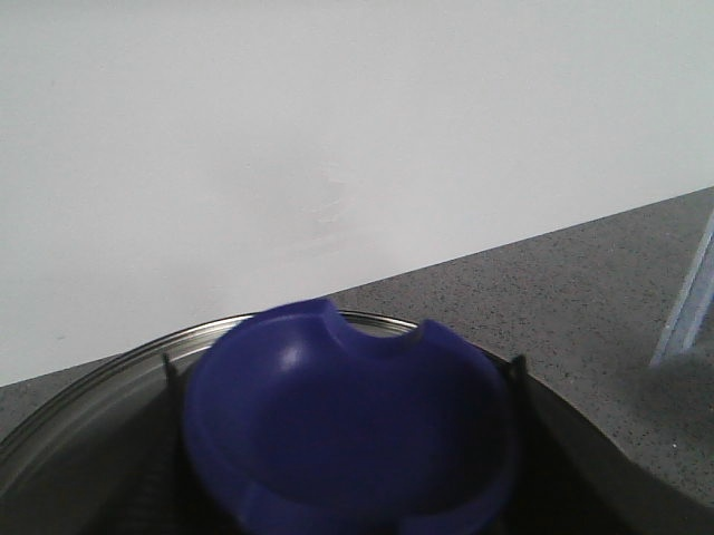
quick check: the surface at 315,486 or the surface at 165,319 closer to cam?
surface at 315,486
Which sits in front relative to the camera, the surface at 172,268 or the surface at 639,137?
surface at 172,268
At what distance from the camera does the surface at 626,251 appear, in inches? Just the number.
20.2
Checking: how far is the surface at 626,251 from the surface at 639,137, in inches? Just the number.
4.5
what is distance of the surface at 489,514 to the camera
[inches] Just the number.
3.2
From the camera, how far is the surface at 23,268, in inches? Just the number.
13.1
